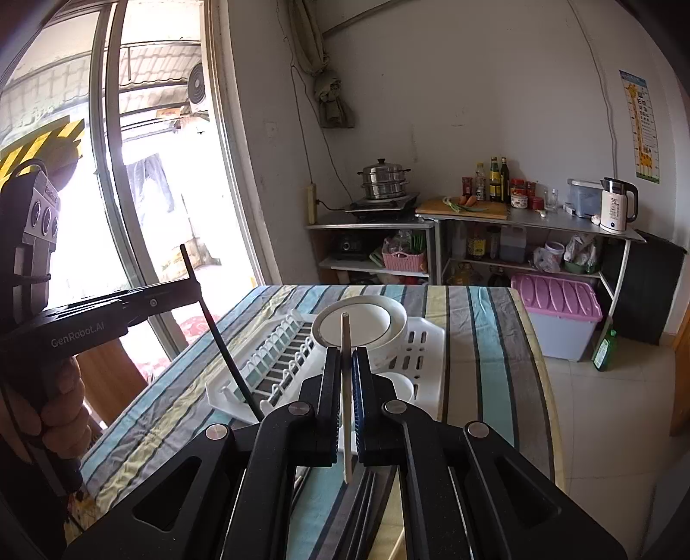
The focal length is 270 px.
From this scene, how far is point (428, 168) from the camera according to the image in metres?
1.45

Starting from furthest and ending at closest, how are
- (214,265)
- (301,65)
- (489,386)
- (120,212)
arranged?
(214,265) → (301,65) → (120,212) → (489,386)

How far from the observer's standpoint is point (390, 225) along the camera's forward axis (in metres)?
1.24

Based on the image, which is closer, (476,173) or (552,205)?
(552,205)

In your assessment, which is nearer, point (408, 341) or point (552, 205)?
point (408, 341)

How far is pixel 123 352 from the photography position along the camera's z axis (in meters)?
0.75

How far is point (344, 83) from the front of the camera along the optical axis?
54.35 inches

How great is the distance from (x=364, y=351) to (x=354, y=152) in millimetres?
1792

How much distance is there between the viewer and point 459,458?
0.06 meters

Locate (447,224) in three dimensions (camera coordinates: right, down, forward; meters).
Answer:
(0.586, -0.363, 1.384)

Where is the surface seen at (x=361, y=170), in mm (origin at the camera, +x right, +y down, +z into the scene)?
(123, -806, 1674)

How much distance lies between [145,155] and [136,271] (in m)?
2.19

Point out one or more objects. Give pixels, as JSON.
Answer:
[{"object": "pale wooden chopstick", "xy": [346, 388]}]

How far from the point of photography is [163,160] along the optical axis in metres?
2.15

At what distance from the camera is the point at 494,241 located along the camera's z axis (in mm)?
1328

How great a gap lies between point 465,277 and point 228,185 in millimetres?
1444

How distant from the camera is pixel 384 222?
1265 mm

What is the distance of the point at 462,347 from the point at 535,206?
1181mm
